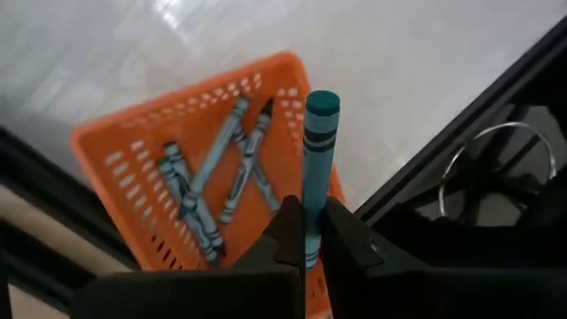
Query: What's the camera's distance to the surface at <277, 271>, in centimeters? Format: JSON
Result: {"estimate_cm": 4}
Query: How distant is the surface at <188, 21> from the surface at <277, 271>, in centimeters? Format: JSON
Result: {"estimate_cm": 16}
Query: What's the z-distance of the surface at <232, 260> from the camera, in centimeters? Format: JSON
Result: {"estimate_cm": 21}
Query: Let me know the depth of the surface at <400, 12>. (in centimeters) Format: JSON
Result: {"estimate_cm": 18}
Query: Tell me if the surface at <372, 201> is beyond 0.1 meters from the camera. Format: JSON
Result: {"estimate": true}
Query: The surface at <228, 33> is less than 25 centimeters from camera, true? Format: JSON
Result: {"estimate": true}
